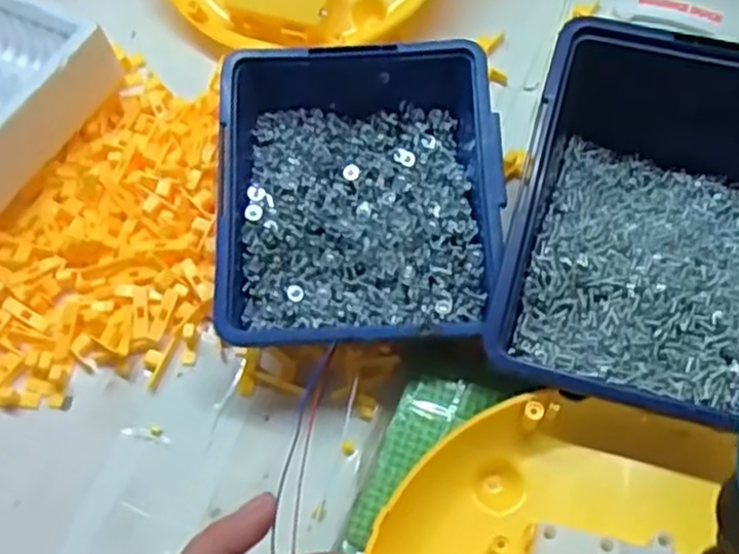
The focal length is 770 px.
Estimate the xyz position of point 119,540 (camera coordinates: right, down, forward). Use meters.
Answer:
(-0.104, 0.110, 0.321)

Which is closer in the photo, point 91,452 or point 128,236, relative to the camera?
point 91,452

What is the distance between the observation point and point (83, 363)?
35.4 centimetres

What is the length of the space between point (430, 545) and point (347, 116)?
0.203 m

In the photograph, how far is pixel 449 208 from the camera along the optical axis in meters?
0.344

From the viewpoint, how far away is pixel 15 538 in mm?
319

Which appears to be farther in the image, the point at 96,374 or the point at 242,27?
the point at 242,27

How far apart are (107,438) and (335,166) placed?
16.0cm

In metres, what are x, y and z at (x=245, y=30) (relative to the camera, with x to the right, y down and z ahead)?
(-0.071, -0.142, 0.445)

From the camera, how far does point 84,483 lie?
1.084 feet

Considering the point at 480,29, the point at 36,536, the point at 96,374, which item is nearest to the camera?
the point at 36,536

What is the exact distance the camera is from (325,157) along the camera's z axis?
0.365 meters

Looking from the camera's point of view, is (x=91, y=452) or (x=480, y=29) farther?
(x=480, y=29)

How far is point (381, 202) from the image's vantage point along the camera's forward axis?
1.158ft

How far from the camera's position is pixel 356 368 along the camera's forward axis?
34.5 cm

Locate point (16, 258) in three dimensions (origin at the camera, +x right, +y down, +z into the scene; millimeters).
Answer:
(-171, -9, 373)

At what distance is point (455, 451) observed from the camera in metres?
0.293

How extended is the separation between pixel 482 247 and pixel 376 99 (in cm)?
10.0

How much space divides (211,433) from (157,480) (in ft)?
0.098

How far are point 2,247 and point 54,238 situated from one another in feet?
0.091

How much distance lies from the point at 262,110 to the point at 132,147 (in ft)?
0.238

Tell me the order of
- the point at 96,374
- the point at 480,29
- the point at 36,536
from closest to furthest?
the point at 36,536 → the point at 96,374 → the point at 480,29

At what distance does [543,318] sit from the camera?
31.6cm
